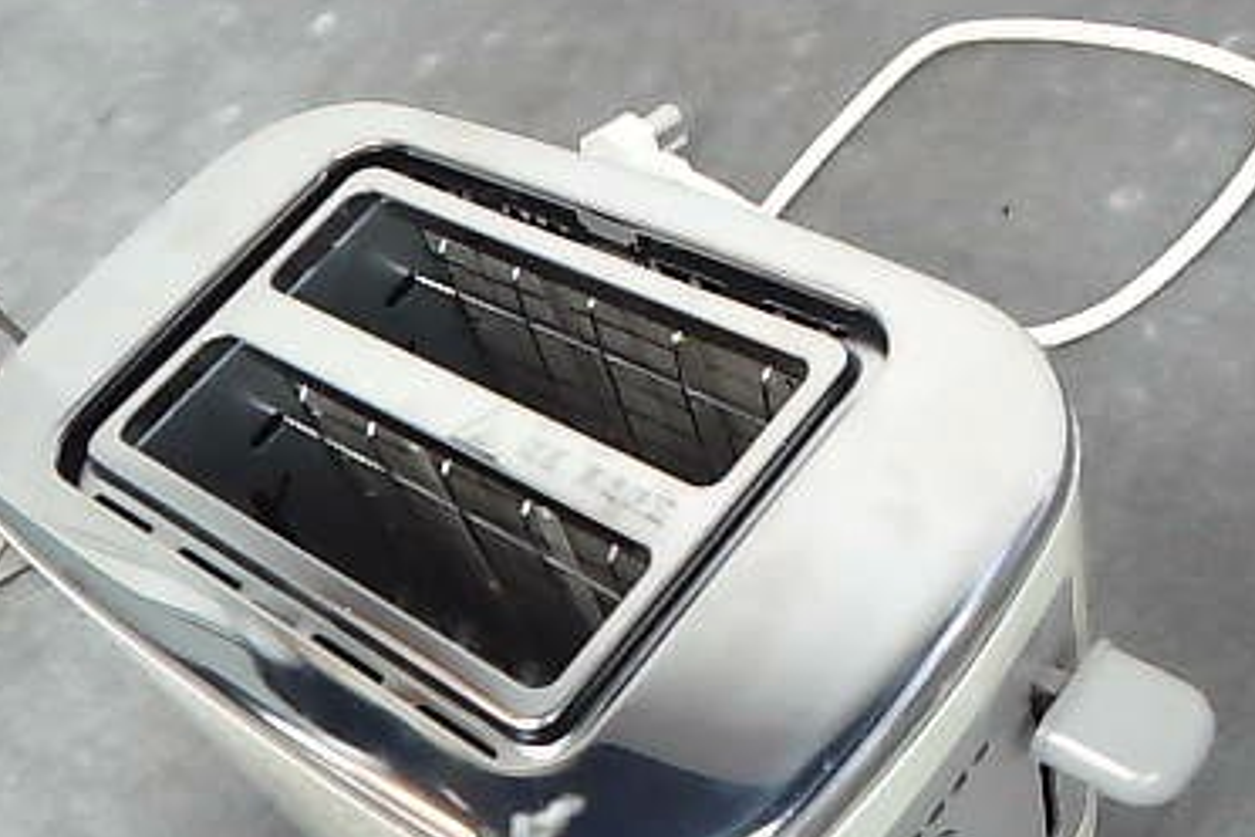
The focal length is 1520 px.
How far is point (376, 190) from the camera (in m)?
0.380
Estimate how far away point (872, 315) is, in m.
0.307
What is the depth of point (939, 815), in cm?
29.1
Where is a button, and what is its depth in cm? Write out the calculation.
Pixel: (1121, 723)
Endpoints: (1097, 792), (1159, 669)
Span in pixels = sqrt((1159 - 1097)^2 + (792 - 669)^2) = 138 px
Actual span: about 2.8 cm
Distance = focal length * actual span / span in pixels = 1520 * 2.8 / 138 = 30.8 cm
